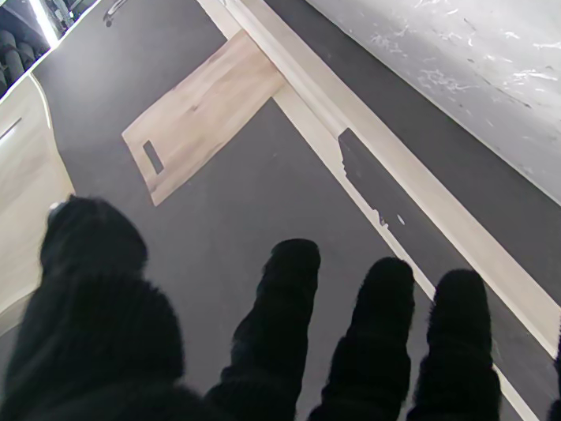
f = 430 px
the point at (307, 173) vs the point at (384, 75) nearer camera: The point at (384, 75).
larger camera distance the point at (349, 279) or the point at (124, 141): The point at (124, 141).
camera-to-point at (526, 269) distance: 40.6 cm.
